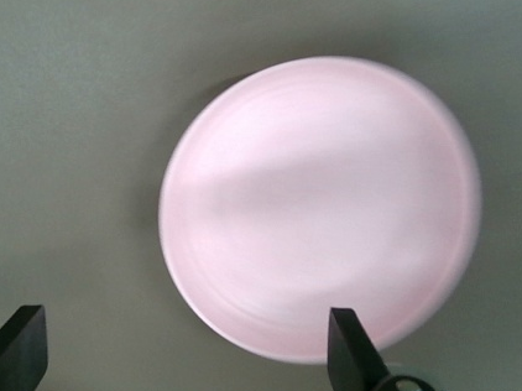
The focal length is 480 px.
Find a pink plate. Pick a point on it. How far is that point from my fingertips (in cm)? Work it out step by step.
Where the fingertips would meet: at (186, 336), depth ≈ 16.4 cm
Pink plate: at (320, 189), depth ≈ 31.9 cm
Ahead = object depth - fingertip depth = 31.9 - 16.4 = 15.5 cm
Right of the fingertips ≈ 8.0 cm
Down from the fingertips ≈ -3.9 cm
Straight-line distance = √(ahead² + right² + down²) = √(15.5² + 8.0² + (-3.9)²) = 17.9 cm
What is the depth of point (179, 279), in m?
0.31
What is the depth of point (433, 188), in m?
0.32
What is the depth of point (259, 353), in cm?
31.7
